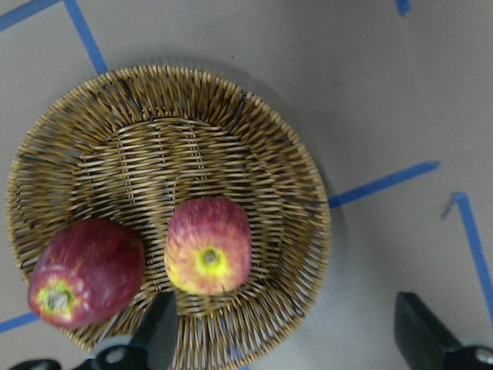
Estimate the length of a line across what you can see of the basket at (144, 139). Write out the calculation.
True span ≈ 24.7 cm
Edges: (9, 182), (329, 249)
Apparent span = √((329 − 9)² + (249 − 182)²) = 327 px
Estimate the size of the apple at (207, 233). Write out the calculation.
True span ≈ 6.8 cm
Edges: (207, 197), (207, 294)
Apparent span = 294 − 197 = 97 px
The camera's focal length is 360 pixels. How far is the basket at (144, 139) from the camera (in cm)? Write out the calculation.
Distance = focal length × true span ÷ apparent span = 360 × 24.7 ÷ 327 = 27.2 cm
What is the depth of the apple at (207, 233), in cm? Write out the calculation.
Distance = focal length × true span ÷ apparent span = 360 × 6.8 ÷ 97 = 25.2 cm
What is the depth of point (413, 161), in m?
0.297
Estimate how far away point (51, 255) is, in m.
0.242
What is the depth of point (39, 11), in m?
0.277
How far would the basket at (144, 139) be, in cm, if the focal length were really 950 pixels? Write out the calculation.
Distance = focal length × true span ÷ apparent span = 950 × 24.7 ÷ 327 = 71.8 cm
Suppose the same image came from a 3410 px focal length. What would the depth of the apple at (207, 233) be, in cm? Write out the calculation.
Distance = focal length × true span ÷ apparent span = 3410 × 6.8 ÷ 97 = 239.1 cm
